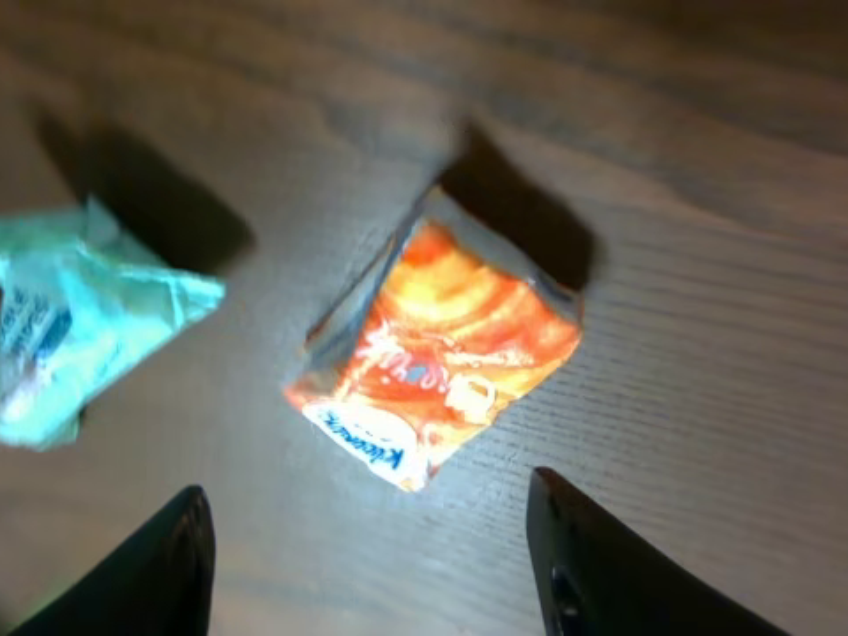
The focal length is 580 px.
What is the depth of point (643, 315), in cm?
15.7
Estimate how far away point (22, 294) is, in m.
0.162
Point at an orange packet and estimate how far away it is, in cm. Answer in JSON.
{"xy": [451, 329], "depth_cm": 14.1}
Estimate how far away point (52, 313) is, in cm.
16.5
